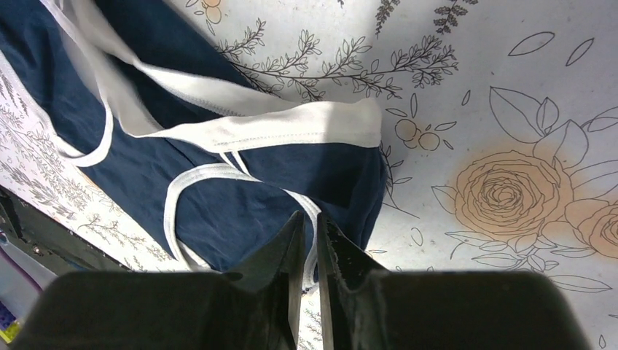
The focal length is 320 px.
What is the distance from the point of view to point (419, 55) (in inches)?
4.57

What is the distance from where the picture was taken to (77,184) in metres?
0.280

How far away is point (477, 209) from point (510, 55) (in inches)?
2.44

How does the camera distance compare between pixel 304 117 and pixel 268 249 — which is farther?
pixel 304 117

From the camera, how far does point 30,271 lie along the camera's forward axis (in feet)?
1.488

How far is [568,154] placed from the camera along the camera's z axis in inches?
4.35

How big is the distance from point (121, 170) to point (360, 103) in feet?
0.631

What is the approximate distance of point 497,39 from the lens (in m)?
0.104

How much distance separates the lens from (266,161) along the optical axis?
0.147m

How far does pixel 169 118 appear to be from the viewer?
17.5 cm

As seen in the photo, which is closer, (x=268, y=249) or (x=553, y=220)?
(x=268, y=249)

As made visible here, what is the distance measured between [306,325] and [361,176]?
14.2 cm

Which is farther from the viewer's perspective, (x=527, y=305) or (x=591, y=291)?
(x=591, y=291)

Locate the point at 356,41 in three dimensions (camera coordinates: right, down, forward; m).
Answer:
(0.017, -0.054, 0.123)

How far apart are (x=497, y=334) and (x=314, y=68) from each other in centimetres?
12.4

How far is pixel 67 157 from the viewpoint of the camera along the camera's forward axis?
0.254 metres

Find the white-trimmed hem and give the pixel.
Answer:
(310,208)

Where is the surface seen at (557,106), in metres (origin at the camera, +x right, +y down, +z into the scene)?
(0.083, -0.024, 0.105)
